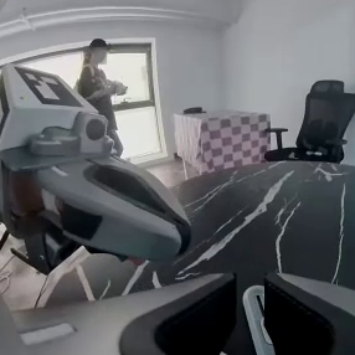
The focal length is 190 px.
Input: Check whether the checkered stand located at x=224, y=135 lies at a greater depth than the spot at x=254, y=209.
Output: Yes.
Input: If you measured from the camera, would the spot at x=138, y=81 or the spot at x=342, y=105 be closer? Answer in a sentence.
Output: The closer one is the spot at x=342, y=105.
Input: What's the length of the vector from the black office chair located at x=328, y=117 to the checkered stand located at x=224, y=135 (metres)? Tell me briefly.
Output: Roughly 0.94 metres.
Input: Looking at this photo, what's the depth of the black office chair located at x=328, y=117 (metres)? Answer in a sentence.
Output: It's 1.20 metres away.
Input: Estimate the distance that separates the spot at x=138, y=81 and the spot at x=308, y=230. Measure in metres. Tell me briefly.
Output: Somewhere around 3.18 metres.
Input: Can you tell how far the spot at x=169, y=38 is from the camera (metres)? Tell me briefly.
Output: Maybe 2.52 metres.
